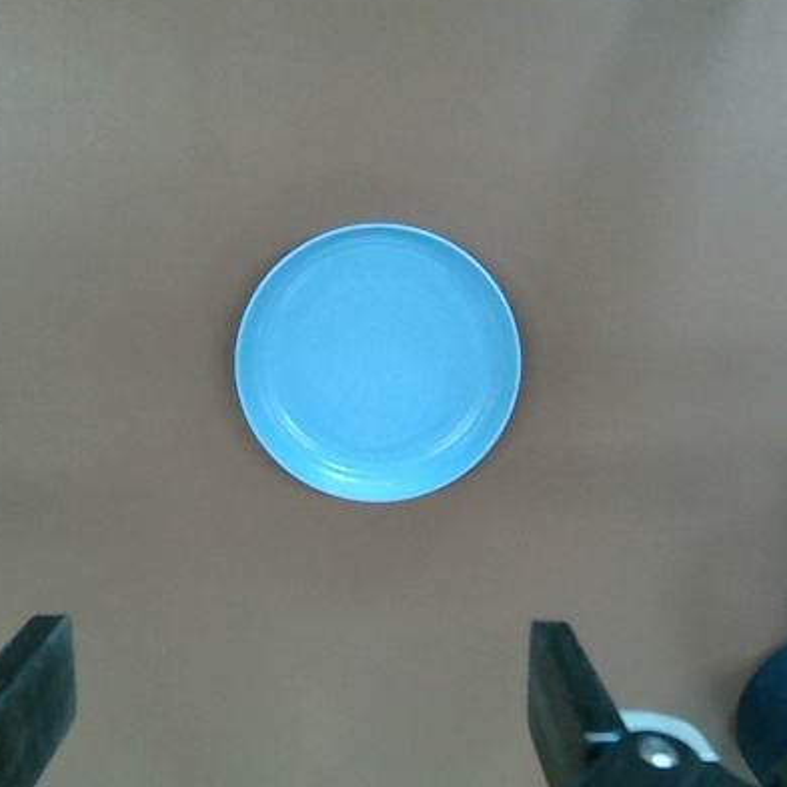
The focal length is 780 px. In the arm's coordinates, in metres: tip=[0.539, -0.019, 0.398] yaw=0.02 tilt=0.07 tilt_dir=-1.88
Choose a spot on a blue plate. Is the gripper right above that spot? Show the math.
Blue plate: pixel (375, 361)
Spot straight below the gripper: (351, 339)
Offset right in the picture ≈ 0.017 m
Offset up in the picture ≈ -0.016 m
Picture right, in the arm's axes = (cos(yaw), sin(yaw)) = (cos(0.02), sin(0.02)) = (1.000, 0.020)
Picture up, in the arm's axes = (-sin(yaw), cos(yaw)) = (-0.020, 1.000)
Move = offset right * picture right + offset up * picture up = 0.017 * (1.000, 0.020) + (-0.016) * (-0.020, 1.000) = (0.017, -0.016) m
Goal = tip + move = (0.539, -0.019) + (0.017, -0.016) = (0.556, -0.035) m
Distance to move = sqrt(0.017^2 + (-0.016)^2) = 0.023 m
Lined up (within 0.02 m)? 0.023 >= 0.02, so no
